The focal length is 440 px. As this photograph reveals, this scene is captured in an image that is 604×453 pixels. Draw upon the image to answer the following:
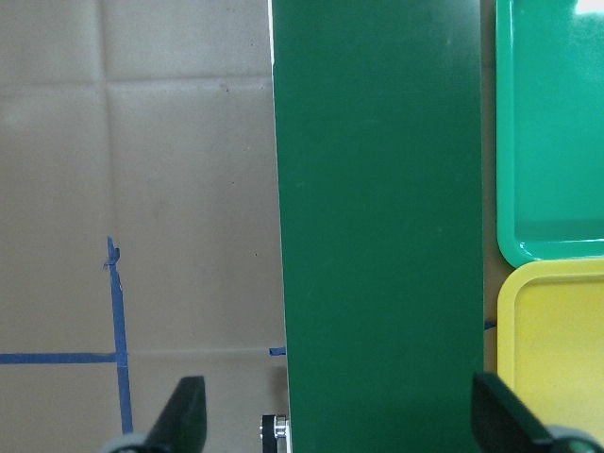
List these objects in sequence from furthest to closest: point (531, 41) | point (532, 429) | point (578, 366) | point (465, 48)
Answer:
point (578, 366) > point (531, 41) > point (465, 48) > point (532, 429)

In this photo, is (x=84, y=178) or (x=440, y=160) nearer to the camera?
(x=440, y=160)

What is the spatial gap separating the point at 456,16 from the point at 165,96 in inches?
9.68

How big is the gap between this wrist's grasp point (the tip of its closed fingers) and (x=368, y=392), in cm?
19.0

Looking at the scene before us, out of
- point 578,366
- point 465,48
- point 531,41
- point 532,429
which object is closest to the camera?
point 532,429

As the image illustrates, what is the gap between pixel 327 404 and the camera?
33.3 cm

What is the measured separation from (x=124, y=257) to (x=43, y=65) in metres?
0.18

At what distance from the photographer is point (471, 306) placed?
32.7cm

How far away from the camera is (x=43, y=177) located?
15.49 inches

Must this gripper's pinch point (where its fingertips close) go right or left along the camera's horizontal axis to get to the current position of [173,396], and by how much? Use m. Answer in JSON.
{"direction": "left", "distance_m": 0.051}

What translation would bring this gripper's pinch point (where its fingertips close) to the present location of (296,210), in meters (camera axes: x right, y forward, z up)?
(-0.019, 0.161, 0.069)

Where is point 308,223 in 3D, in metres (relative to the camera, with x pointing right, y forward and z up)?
(0.000, 0.321, 0.000)

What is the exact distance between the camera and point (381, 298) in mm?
327

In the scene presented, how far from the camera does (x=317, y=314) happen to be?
327 mm

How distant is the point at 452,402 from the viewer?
33.4 cm

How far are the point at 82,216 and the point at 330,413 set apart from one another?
0.907 feet

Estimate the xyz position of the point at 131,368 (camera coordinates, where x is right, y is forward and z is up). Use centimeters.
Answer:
(-16.5, 40.8, -13.6)

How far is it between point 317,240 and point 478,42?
0.595 feet

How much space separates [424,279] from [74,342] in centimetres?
32.3

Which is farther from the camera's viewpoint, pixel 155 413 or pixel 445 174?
pixel 155 413

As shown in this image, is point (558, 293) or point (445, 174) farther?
point (558, 293)

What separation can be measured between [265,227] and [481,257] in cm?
18.3

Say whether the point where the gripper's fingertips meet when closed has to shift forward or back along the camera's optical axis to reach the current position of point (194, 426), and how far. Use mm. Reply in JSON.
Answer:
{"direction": "back", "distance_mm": 28}

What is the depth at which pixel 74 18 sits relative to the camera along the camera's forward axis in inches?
15.02

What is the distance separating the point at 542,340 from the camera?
1.305 ft

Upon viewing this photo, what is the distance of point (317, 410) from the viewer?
33.4cm

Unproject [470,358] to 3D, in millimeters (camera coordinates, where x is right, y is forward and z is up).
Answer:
(124, 331, -102)
